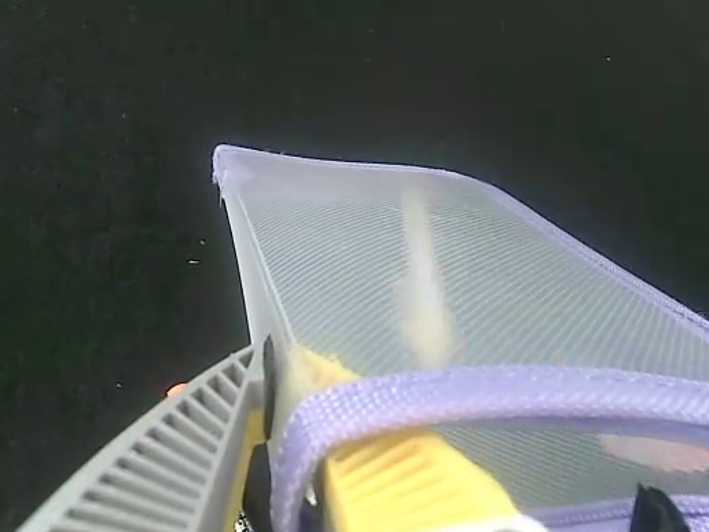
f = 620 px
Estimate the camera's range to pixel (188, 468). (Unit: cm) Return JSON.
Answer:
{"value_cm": 9.1}
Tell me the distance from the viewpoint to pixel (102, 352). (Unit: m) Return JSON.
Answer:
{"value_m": 0.256}
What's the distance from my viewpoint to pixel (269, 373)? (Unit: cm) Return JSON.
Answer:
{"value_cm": 12.6}
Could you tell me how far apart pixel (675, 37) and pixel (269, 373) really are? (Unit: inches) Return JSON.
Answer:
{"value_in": 12.5}
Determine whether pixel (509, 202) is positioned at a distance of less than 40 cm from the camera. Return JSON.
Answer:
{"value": true}
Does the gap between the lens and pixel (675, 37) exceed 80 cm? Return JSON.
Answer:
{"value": false}
